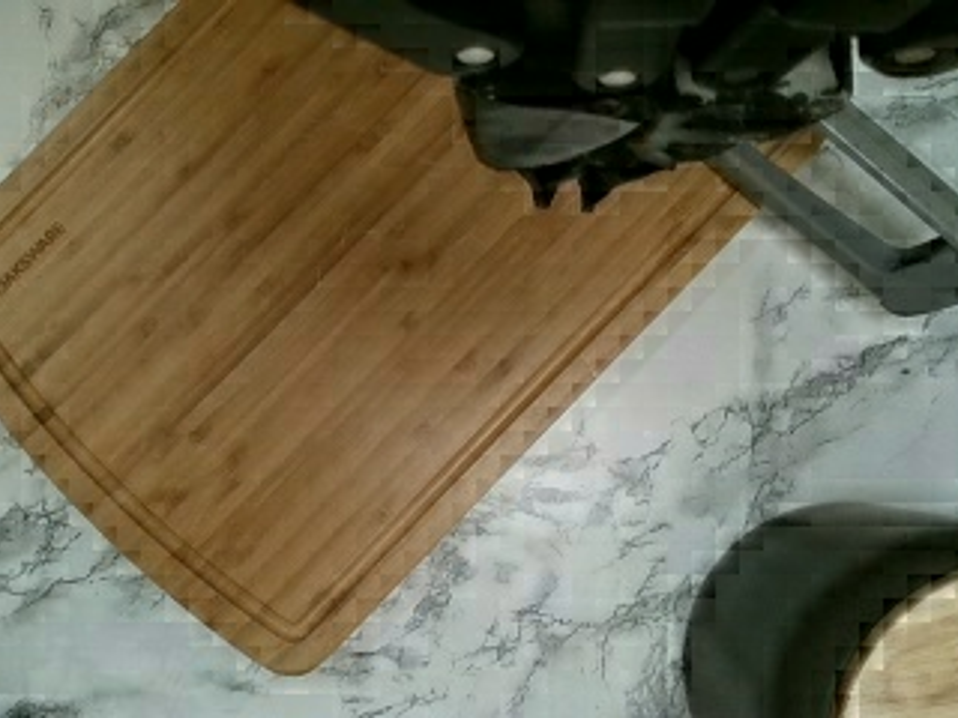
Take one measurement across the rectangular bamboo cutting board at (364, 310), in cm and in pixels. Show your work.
Actual size ≈ 29.2 cm
Endpoints: (114, 71), (516, 456)
Size in pixels = sqrt((516 - 114)^2 + (456 - 71)^2) = 557 px
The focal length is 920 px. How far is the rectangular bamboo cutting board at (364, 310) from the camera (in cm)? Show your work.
Distance = focal length * actual size / size in pixels = 920 * 29.2 / 557 = 48.2 cm
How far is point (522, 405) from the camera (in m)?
0.462
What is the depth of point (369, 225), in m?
0.474
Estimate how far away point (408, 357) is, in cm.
46.7
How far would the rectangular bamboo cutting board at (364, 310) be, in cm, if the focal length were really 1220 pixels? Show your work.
Distance = focal length * actual size / size in pixels = 1220 * 29.2 / 557 = 64.0 cm
